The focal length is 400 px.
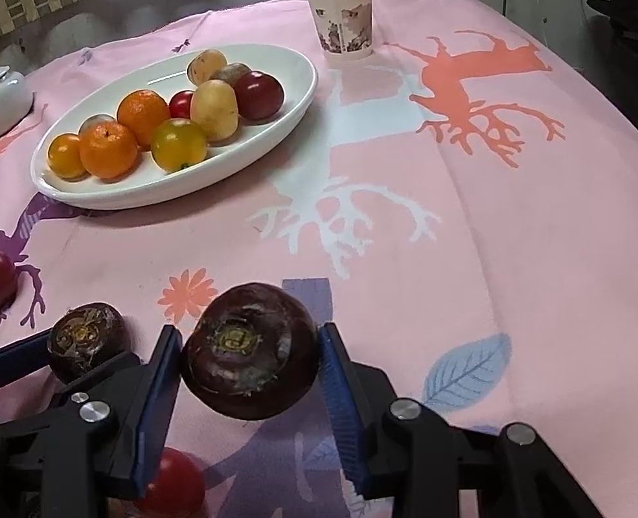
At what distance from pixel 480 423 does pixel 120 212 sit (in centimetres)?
25.3

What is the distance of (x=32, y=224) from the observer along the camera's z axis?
0.838ft

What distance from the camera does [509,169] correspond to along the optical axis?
22.4cm

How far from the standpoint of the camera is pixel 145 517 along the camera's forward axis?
12.7 cm

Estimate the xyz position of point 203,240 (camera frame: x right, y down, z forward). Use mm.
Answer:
(-67, -11, 226)

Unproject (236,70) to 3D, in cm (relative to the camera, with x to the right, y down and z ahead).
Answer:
(-6.5, -15.6, 29.9)

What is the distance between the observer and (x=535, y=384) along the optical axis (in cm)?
14.5

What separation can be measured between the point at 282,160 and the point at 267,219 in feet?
0.191

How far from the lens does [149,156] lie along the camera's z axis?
28.8 cm

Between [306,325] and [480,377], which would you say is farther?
[480,377]

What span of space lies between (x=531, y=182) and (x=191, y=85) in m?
0.327

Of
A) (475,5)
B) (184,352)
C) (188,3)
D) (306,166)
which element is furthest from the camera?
(188,3)

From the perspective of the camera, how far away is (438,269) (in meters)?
0.191

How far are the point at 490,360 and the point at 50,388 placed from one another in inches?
8.44

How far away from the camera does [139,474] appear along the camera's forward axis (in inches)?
2.44

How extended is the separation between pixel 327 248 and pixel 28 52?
51.98 inches

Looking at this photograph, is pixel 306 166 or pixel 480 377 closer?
pixel 480 377

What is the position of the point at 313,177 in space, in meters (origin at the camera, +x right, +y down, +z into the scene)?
(-0.003, -0.052, 0.252)

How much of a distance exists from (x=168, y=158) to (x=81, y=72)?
0.398 m

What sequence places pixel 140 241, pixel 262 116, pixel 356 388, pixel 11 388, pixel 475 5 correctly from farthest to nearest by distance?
pixel 475 5 > pixel 262 116 > pixel 140 241 > pixel 11 388 > pixel 356 388

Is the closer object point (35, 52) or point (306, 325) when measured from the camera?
point (306, 325)

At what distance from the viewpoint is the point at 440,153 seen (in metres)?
0.244

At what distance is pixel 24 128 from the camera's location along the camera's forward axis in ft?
1.304
